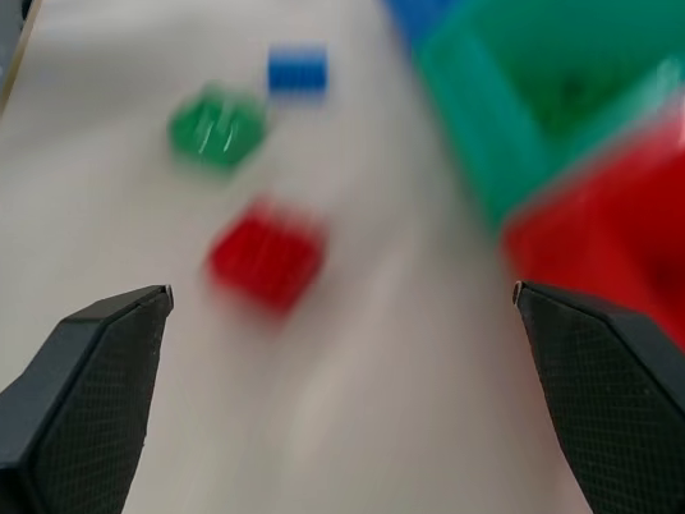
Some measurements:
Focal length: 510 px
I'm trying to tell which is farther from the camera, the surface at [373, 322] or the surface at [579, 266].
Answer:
surface at [373, 322]
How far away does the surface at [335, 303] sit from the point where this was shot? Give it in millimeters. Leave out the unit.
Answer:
183
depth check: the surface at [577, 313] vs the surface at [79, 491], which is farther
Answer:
surface at [577, 313]
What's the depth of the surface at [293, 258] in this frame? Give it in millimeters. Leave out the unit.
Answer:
172
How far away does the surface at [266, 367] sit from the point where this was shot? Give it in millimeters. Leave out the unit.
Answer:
165
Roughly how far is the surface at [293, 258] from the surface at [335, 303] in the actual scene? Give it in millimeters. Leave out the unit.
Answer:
24
